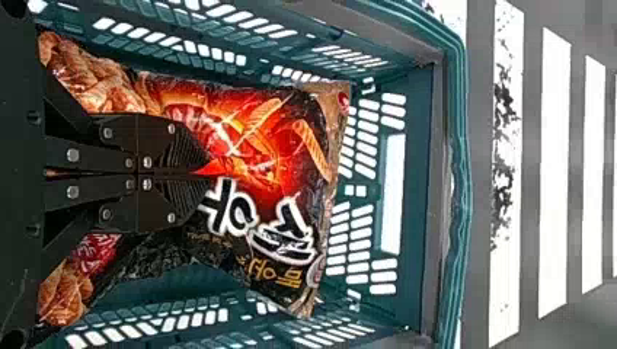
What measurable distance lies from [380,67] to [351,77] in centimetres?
3.3

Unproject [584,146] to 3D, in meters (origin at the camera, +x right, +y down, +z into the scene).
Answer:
(2.577, -0.252, 2.923)

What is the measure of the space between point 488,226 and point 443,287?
2093mm

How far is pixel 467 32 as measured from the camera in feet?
6.01

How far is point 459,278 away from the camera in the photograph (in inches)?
7.61

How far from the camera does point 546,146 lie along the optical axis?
2.45 metres

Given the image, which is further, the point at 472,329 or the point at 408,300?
the point at 472,329

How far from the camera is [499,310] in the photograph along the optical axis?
2.08 meters

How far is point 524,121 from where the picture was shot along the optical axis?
224.1cm

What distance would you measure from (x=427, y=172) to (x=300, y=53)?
116 millimetres

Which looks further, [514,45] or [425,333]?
[514,45]

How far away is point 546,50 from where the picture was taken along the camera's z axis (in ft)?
7.98

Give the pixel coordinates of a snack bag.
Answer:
[272, 149]

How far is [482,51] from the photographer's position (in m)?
1.92

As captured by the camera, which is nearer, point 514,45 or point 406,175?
point 406,175

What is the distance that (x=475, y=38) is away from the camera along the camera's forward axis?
1.88 meters

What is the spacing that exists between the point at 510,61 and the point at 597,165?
1939 millimetres

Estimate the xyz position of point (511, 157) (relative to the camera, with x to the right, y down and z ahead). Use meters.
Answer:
(1.384, -0.104, 2.139)
